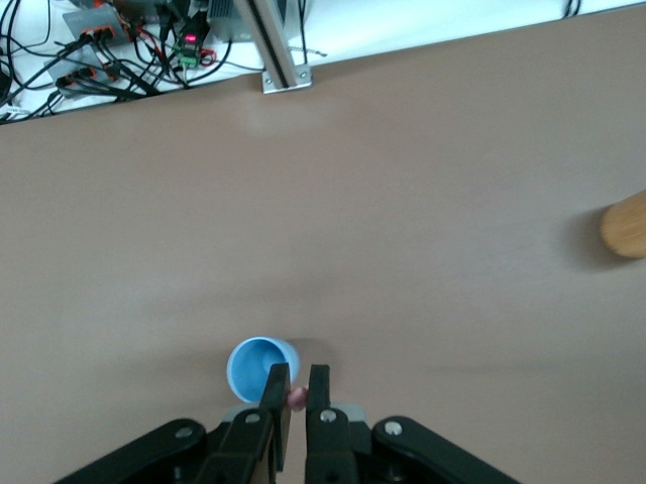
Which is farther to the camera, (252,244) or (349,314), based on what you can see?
(252,244)

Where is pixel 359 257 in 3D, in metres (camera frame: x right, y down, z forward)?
(0.050, 0.021, 0.574)

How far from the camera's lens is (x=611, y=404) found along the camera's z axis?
49.5 centimetres

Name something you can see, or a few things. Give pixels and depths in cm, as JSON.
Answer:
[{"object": "blue cup", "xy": [257, 370], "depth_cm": 52.0}]

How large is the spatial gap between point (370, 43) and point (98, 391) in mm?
697

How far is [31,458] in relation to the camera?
23.04 inches

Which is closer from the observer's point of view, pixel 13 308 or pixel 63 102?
pixel 13 308

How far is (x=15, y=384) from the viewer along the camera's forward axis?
61.1 cm

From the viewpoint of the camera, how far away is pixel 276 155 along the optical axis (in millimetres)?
620

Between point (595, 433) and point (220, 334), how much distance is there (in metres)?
0.52

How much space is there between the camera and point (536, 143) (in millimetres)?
568

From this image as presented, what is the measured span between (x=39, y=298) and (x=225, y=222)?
0.34m

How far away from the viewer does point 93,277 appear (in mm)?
626

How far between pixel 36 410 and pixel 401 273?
59.6 cm

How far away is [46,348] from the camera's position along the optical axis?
61.5 cm

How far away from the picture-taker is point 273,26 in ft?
1.65

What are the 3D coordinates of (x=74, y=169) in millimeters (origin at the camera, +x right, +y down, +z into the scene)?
(-434, -127, 668)

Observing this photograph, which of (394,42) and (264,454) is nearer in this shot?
(264,454)
